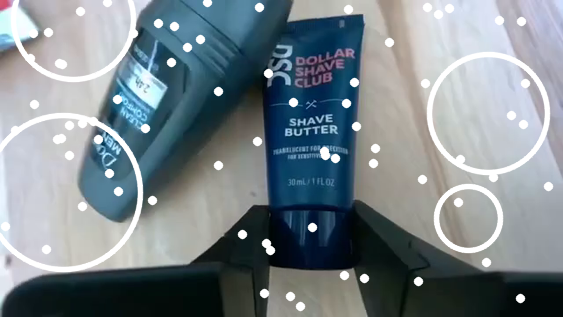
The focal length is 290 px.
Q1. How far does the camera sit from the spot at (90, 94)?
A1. approximately 135 millimetres

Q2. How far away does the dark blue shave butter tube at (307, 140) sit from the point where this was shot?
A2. approximately 100 millimetres

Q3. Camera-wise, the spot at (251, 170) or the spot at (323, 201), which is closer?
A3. the spot at (323, 201)

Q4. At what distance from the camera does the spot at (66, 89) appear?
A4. approximately 136 millimetres

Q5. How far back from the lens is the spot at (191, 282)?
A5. approximately 36 millimetres

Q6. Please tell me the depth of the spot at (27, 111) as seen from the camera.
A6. approximately 136 millimetres

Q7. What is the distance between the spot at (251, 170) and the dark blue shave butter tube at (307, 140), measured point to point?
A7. approximately 34 millimetres

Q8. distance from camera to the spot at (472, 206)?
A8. approximately 117 millimetres

